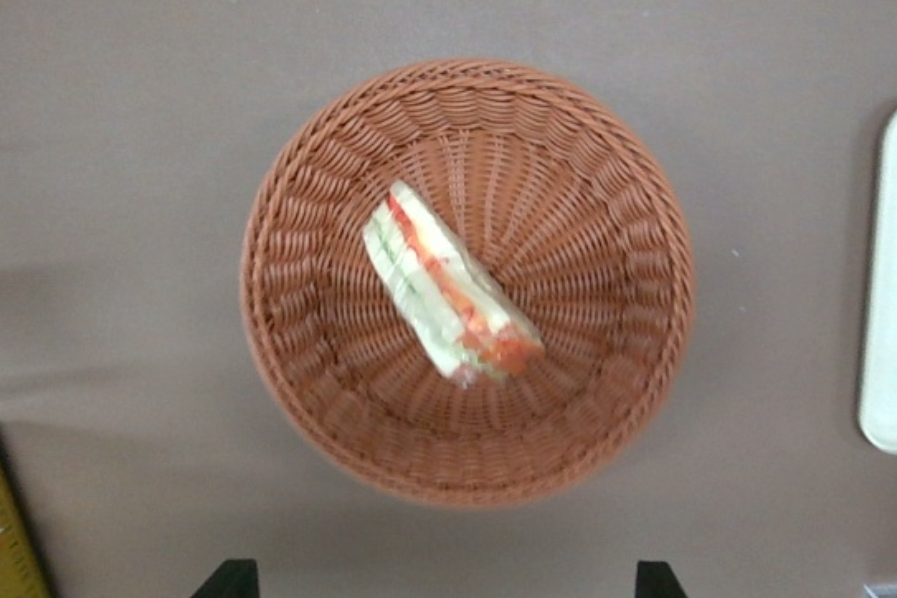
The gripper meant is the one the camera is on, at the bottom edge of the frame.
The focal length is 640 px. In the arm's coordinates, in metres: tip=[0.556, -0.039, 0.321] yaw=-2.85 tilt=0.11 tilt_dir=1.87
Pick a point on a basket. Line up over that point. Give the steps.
Basket: at (552, 192)
Where the gripper would land: (475, 365)
Gap right in the picture: about 0.051 m
Gap up in the picture: about 0.090 m
Picture right, in the arm's axes = (cos(yaw), sin(yaw)) = (cos(-2.85), sin(-2.85)) = (-0.958, -0.287)
Picture up, in the arm's axes = (-sin(yaw), cos(yaw)) = (0.287, -0.958)
Move = gap right * picture right + gap up * picture up = 0.051 * (-0.958, -0.287) + 0.090 * (0.287, -0.958) = (-0.023, -0.101) m
Target = tip + move = (0.556, -0.039) + (-0.023, -0.101) = (0.533, -0.140) m
Length of the move = sqrt((-0.023)^2 + (-0.101)^2) = 0.104 m
Lined up already (within 0.02 m)? 0.104 >= 0.02, so no
